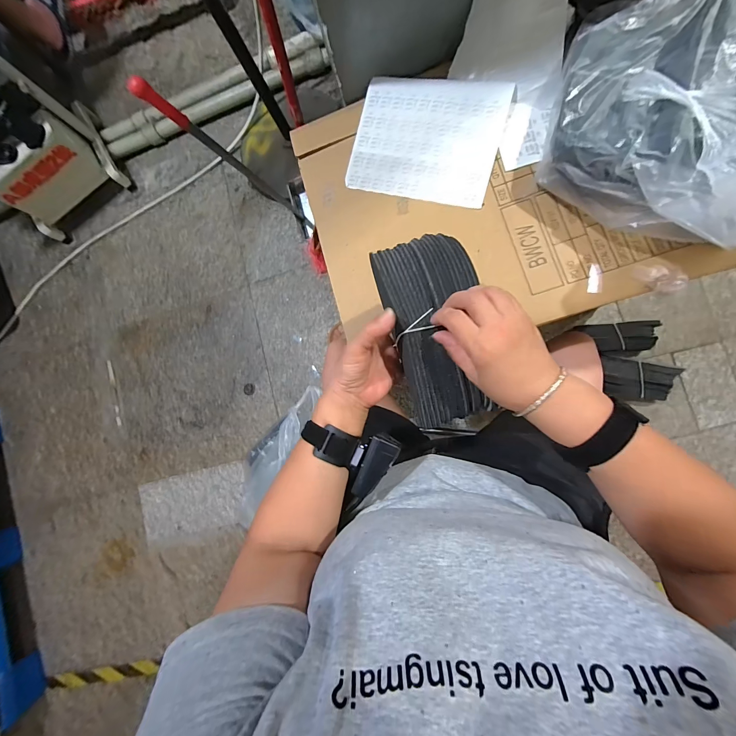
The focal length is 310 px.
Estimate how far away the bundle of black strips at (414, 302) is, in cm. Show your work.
Edge pixels: (411, 239), (464, 420)
True size ≈ 19.8 cm
Size in the image = √((464 − 411)² + (420 − 239)²) = 189 px
Depth = focal length × true size ÷ size in the image = 310 × 19.8 ÷ 189 = 32.5 cm
